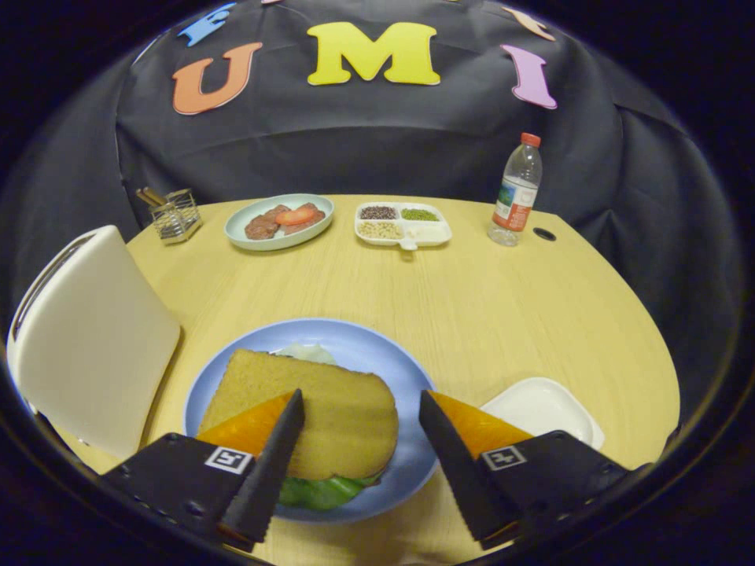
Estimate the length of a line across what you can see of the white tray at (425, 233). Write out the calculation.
True size ≈ 16.8 cm
Opposite edges: (354, 223), (450, 227)
Size in pixels = sqrt((450 - 354)^2 + (227 - 223)^2) = 96 px
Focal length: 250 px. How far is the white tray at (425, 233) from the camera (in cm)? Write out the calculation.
Depth = focal length * true size / size in pixels = 250 * 16.8 / 96 = 43.8 cm
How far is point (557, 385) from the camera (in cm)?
16.9
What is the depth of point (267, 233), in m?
0.397
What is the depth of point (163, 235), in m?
0.386
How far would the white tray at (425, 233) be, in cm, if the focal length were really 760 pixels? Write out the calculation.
Depth = focal length * true size / size in pixels = 760 * 16.8 / 96 = 133.0 cm
